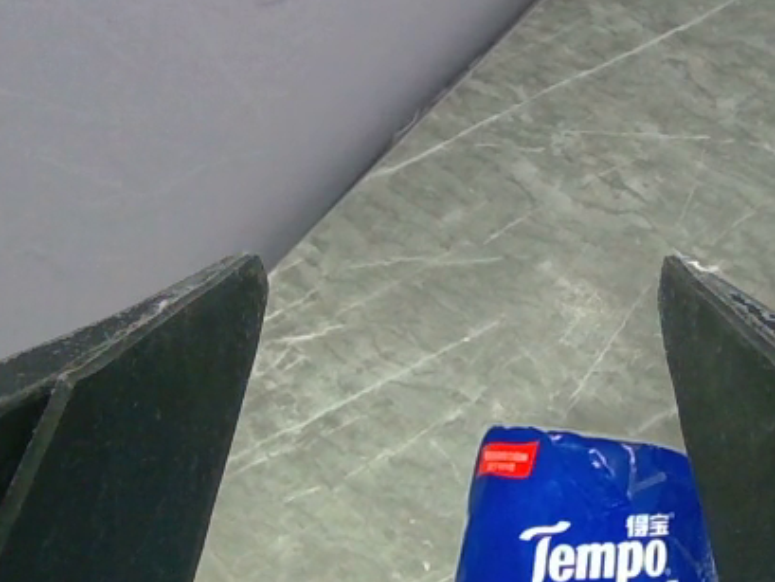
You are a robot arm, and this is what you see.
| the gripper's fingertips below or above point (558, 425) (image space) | above |
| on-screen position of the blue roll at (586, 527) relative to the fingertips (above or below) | below |
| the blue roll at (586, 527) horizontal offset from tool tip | right by 3.6 centimeters |
